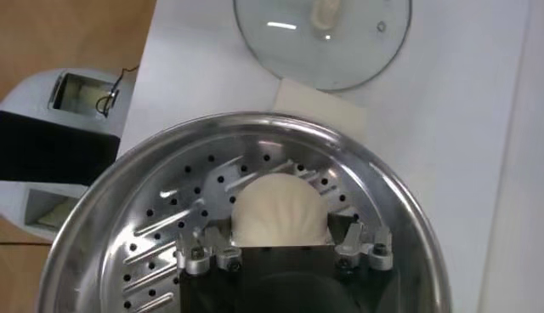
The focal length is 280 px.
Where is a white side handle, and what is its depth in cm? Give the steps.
Pixel: (318, 106)
Endpoints: (277, 93), (366, 125)
Span in the image = sqrt((366 - 277)**2 + (125 - 93)**2) = 95 px
Physical span ~ 7.6 cm
Depth = focal length * physical span / span in the image = 280 * 7.6 / 95 = 22.4 cm
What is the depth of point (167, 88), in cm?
42.3
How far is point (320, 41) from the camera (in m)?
0.441
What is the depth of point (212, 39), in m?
0.432
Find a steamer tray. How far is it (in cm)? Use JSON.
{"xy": [162, 230], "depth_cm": 26.8}
